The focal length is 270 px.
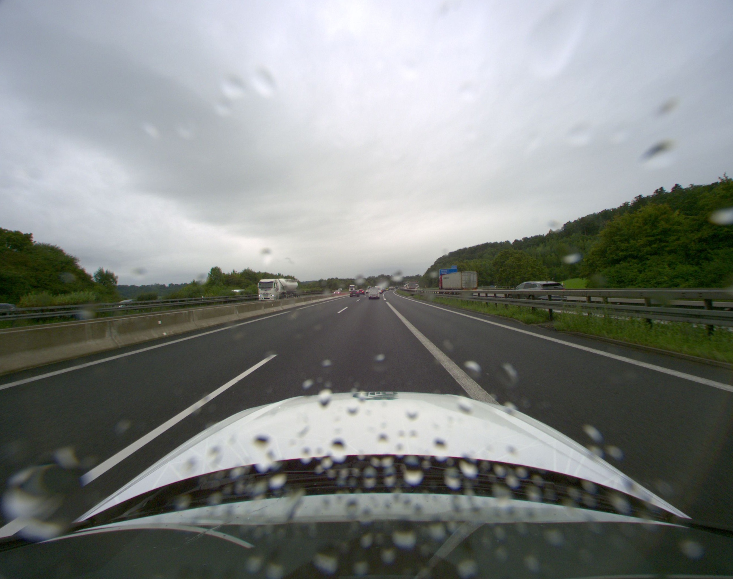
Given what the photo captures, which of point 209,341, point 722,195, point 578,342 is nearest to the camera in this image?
point 578,342

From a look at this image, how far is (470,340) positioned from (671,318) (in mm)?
4659

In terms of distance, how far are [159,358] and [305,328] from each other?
5282 millimetres

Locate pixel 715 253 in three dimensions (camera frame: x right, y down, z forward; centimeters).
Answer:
(2527, -249, 2017)

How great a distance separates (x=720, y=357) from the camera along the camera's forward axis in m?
5.18

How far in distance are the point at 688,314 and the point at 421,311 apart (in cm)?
1269

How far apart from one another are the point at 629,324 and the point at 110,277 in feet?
234

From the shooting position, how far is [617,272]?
27.7m

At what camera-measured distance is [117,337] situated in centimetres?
791

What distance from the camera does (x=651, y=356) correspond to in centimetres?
577

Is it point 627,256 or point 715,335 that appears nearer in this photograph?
point 715,335

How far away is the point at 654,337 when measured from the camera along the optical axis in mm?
6678

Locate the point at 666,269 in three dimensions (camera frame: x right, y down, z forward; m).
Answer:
(24.05, -1.47, 22.33)

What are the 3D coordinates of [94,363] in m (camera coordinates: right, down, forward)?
(-6.16, 1.66, 6.10)

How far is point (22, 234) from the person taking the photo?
43525 mm

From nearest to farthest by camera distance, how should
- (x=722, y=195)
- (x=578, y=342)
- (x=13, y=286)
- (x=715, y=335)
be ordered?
(x=715, y=335) < (x=578, y=342) < (x=722, y=195) < (x=13, y=286)

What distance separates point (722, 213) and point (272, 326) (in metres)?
31.4

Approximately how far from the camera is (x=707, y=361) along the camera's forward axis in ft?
17.3

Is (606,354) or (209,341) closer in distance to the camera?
(606,354)

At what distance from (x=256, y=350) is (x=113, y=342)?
168 inches

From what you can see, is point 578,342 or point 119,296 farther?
point 119,296

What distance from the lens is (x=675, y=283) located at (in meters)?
21.8

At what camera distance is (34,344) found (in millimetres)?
5962
